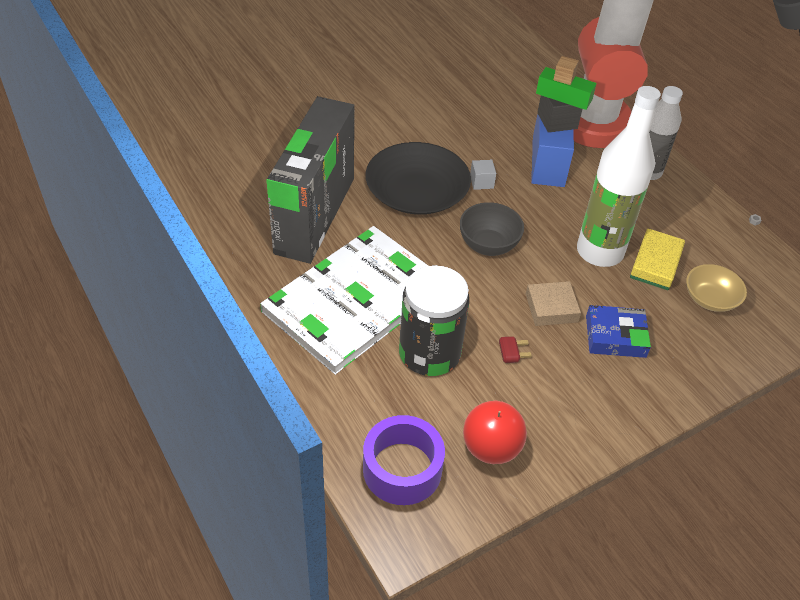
camera-to-bottle located at (665, 128) distance ... 1.44 m
the spot at (175, 327) z distance from camera ... 1.00 m
the bowl located at (418, 177) or the spot at (722, 35) nearer camera ... the bowl located at (418, 177)
foreground pick, the spot at (383, 156) vs the spot at (389, 55) ... the spot at (383, 156)
lens-to-block located at (558, 115) distance ... 1.44 m
camera-to-spot at (439, 431) distance ... 1.18 m
measured depth of the spot at (650, 342) ... 1.30 m
camera depth of the spot at (474, 296) ... 1.34 m
